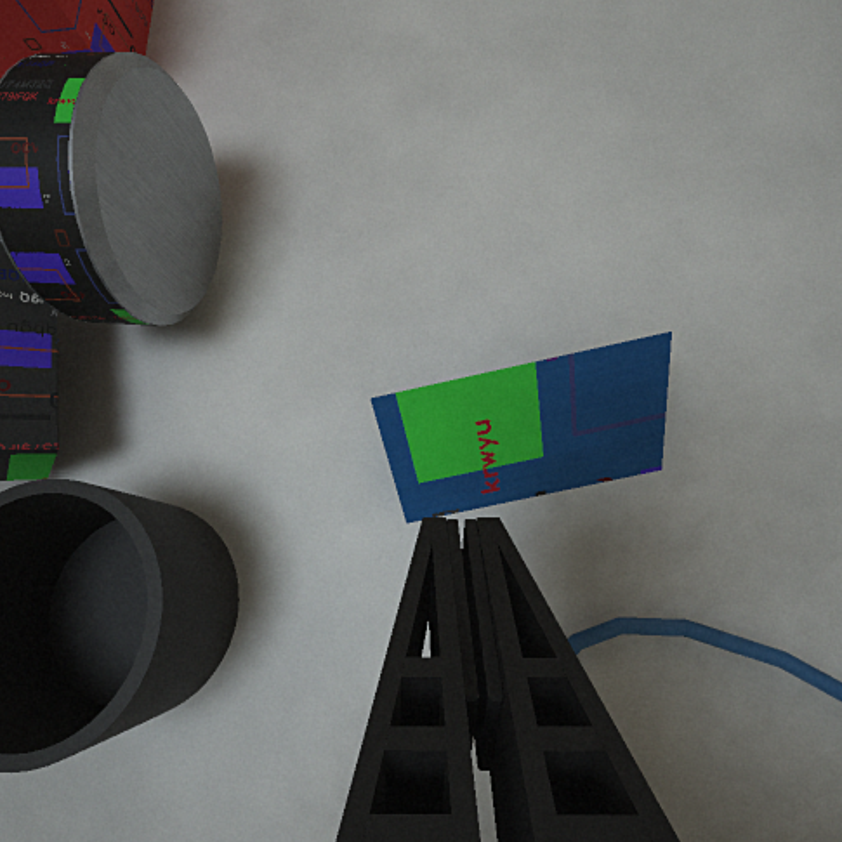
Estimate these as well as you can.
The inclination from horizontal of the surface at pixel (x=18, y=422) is 41°.
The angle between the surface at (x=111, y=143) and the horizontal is 90°.
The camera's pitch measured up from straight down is 16°.
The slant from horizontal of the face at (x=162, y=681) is 90°.
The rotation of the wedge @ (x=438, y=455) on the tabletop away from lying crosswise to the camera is 12°.
